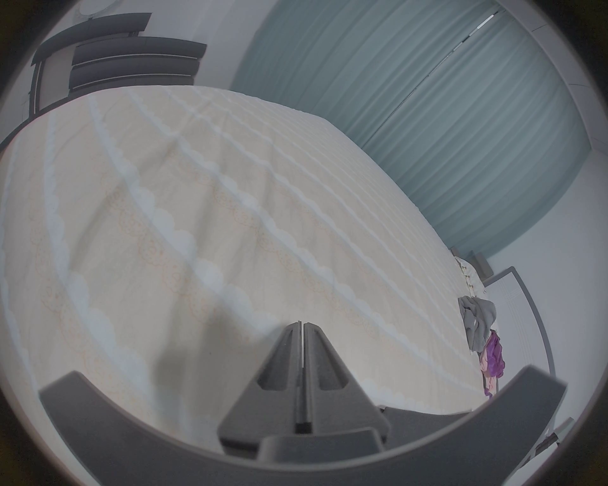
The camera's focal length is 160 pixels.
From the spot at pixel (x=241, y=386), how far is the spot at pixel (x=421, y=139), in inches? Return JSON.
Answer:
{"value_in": 64.6}
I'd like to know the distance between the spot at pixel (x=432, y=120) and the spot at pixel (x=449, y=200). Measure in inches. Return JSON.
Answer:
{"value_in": 27.5}
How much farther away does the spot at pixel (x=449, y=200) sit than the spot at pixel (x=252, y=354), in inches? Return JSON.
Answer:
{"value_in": 41.2}
